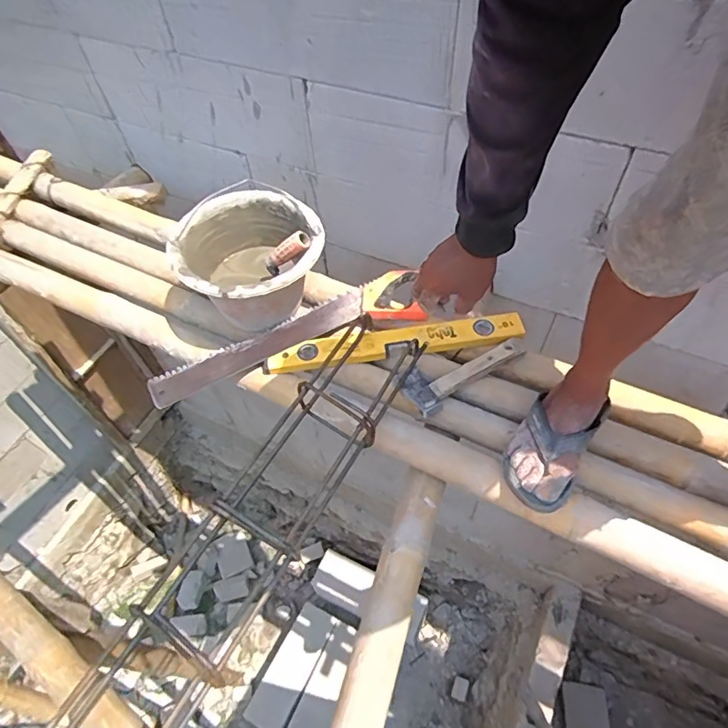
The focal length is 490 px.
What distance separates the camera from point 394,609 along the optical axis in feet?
2.334

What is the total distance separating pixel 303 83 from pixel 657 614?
2487 mm

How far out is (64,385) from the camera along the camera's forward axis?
2.472m

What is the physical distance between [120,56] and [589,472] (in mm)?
1329

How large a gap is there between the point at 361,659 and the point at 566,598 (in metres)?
2.033

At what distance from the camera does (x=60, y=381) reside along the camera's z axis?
2444mm

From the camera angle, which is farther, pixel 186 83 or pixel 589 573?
pixel 589 573

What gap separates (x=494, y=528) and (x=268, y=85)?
2.035 metres

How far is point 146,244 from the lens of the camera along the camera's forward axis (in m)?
1.118

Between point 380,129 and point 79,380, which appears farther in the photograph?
point 79,380

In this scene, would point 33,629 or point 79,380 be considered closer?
point 33,629

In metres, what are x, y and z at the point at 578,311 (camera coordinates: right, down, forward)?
(0.470, -0.116, 1.080)

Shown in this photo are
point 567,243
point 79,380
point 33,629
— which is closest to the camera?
point 33,629

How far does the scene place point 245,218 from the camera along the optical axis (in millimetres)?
944

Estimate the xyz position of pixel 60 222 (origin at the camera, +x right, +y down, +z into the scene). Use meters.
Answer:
(-0.719, -0.335, 1.168)

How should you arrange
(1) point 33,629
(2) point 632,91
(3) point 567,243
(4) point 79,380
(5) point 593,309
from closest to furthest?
(5) point 593,309, (2) point 632,91, (1) point 33,629, (3) point 567,243, (4) point 79,380

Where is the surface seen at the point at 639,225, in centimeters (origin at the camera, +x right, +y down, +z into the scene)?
(25.6, -12.8, 45.8)

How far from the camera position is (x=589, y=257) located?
0.962 metres

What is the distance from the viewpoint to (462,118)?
2.808 ft

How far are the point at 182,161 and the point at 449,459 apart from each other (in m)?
1.036

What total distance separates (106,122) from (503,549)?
2.373 m

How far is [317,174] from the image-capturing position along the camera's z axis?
43.85 inches

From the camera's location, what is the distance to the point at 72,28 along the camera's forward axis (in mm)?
1160
